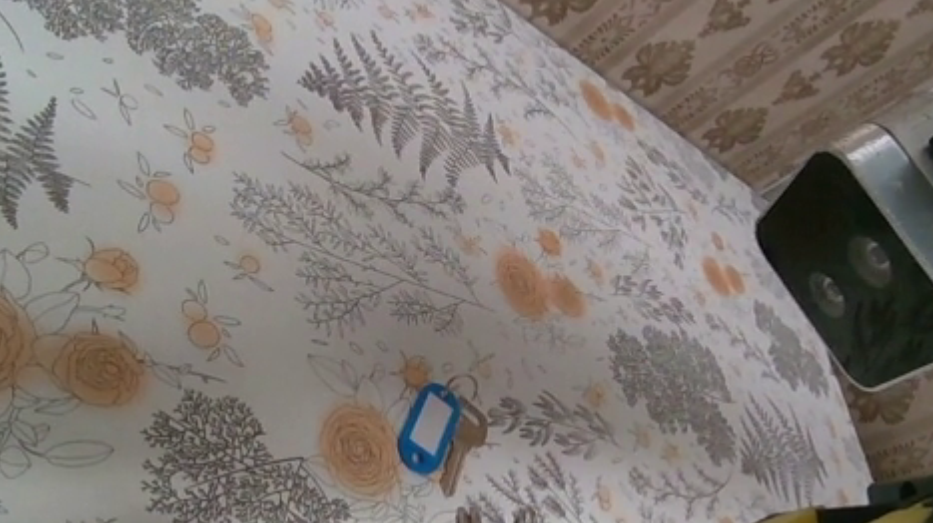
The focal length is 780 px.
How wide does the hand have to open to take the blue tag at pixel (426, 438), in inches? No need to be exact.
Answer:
1 inch.
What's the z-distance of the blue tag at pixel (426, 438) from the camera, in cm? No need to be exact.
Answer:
35 centimeters.
